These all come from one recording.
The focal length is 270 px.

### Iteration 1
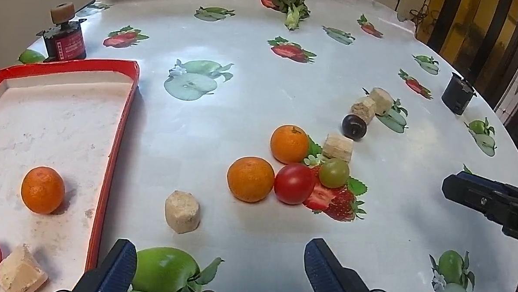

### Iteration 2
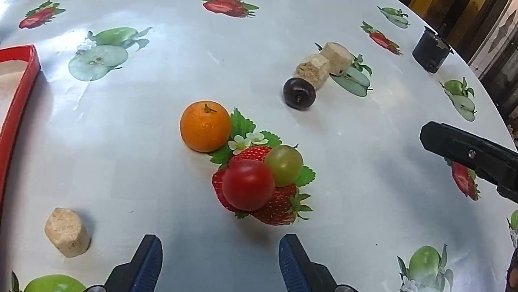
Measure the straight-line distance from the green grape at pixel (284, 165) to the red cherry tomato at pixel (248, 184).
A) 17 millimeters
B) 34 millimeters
B
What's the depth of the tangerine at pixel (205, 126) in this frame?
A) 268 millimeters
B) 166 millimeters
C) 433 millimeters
B
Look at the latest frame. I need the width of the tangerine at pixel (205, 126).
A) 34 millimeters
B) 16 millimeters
A
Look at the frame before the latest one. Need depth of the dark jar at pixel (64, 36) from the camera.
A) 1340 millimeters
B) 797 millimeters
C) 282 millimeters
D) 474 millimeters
C
